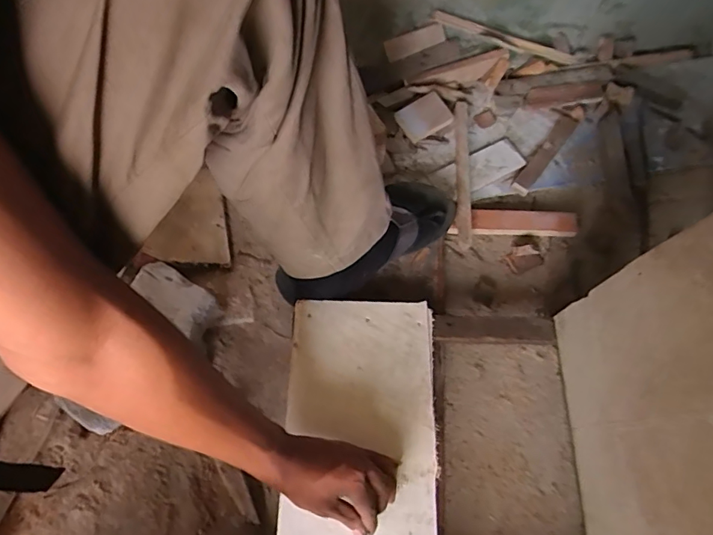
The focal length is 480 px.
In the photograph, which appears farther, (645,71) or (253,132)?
(645,71)

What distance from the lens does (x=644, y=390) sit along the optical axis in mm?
458

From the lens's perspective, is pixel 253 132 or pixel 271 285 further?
pixel 271 285

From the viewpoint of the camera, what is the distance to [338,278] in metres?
0.63

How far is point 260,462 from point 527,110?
71.0 cm

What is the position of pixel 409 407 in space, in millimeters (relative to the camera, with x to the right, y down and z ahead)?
(62, 165, 564)

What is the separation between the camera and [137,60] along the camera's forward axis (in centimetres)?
24.4

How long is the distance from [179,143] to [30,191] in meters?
0.08

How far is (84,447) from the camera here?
59.0 cm

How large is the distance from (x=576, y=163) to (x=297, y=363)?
22.25 inches

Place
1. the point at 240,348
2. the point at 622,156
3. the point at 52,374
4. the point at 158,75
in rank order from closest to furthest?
the point at 158,75, the point at 52,374, the point at 240,348, the point at 622,156

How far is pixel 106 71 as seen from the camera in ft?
0.80

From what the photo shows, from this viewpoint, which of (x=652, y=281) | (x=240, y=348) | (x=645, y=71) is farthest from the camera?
(x=645, y=71)

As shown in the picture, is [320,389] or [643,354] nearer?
[643,354]

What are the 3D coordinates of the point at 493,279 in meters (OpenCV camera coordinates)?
(0.200, 0.018, 0.701)

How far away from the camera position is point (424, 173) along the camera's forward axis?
0.77 meters

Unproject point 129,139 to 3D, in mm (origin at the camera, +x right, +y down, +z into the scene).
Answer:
(-127, -72, 270)

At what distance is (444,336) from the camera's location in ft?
2.02

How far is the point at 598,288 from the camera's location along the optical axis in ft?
1.74

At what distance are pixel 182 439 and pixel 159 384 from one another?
0.08 metres

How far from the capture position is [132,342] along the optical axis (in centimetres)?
29.8

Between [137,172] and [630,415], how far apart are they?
1.604 feet

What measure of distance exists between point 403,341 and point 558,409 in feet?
0.77
